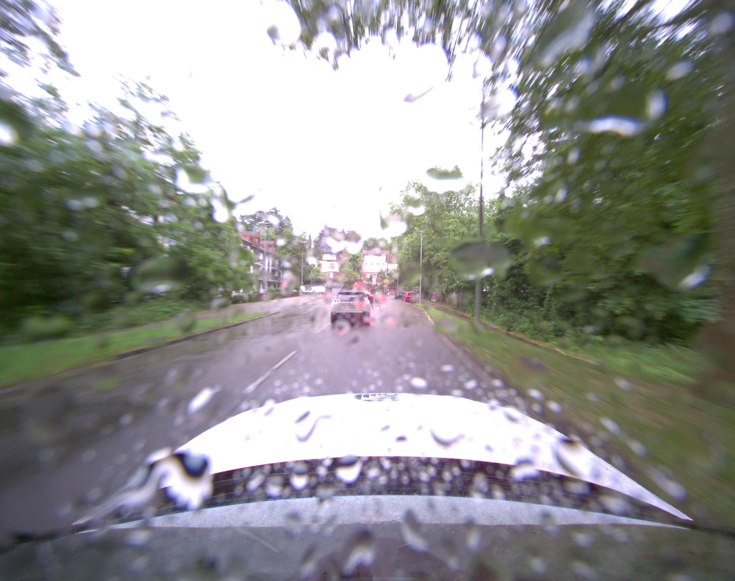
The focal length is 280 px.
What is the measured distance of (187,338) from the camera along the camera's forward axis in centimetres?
860

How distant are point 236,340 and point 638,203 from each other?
14.1 m

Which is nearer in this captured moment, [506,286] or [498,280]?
[506,286]

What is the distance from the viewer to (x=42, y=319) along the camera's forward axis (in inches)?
408

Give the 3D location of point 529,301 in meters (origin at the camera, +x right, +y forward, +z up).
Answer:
(13.19, 23.16, -1.02)

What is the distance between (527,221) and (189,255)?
18890mm

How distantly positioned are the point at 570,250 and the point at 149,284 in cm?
2411

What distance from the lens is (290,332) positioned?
985 centimetres

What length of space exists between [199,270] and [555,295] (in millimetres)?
22417

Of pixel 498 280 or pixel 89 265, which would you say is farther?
pixel 498 280

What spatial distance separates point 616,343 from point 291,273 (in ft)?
179

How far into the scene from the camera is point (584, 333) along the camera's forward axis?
14606mm

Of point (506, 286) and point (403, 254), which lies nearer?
point (506, 286)

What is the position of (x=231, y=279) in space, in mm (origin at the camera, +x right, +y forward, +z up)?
(-10452, 20329, 679)

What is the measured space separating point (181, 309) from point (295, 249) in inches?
1874

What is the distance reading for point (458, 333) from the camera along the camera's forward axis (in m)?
8.30

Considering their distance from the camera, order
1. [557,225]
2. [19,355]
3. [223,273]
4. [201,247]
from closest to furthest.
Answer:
[19,355] → [557,225] → [201,247] → [223,273]

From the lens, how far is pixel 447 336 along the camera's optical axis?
868cm

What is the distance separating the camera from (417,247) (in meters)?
34.1

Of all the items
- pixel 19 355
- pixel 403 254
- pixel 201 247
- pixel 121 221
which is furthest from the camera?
pixel 403 254

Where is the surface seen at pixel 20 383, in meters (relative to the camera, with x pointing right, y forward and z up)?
(-5.69, 4.44, -1.51)

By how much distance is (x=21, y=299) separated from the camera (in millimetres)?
9403

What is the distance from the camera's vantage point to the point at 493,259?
2243cm
